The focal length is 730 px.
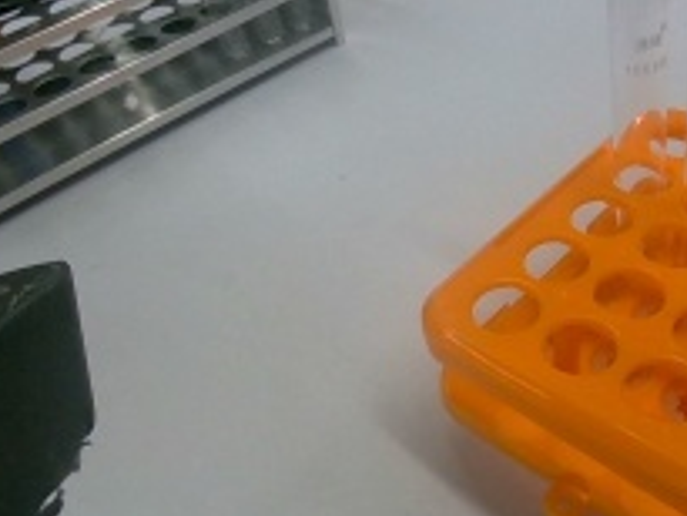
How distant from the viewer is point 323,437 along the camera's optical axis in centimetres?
22.9

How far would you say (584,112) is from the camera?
0.333 meters

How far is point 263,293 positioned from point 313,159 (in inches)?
3.42

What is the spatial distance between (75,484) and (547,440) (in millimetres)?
150

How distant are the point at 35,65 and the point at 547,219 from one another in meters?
0.275

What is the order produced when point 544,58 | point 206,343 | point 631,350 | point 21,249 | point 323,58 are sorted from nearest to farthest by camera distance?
point 631,350
point 206,343
point 21,249
point 544,58
point 323,58

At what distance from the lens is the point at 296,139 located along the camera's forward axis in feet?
1.184

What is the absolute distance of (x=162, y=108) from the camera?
1.252 ft

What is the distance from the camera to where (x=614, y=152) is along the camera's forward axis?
223 millimetres

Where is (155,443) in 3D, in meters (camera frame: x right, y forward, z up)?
(-0.061, 0.241, -0.061)

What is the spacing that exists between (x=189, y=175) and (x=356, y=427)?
0.573 feet

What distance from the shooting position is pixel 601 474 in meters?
0.173

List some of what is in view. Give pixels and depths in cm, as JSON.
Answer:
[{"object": "metal rack", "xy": [85, 68], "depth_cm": 36.4}]

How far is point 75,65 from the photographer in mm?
361

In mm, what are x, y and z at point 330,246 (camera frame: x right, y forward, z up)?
(-5, 297, 4)

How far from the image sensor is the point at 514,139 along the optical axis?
0.327 metres

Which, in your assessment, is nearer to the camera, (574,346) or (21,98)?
(574,346)

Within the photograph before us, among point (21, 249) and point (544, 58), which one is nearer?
point (21, 249)
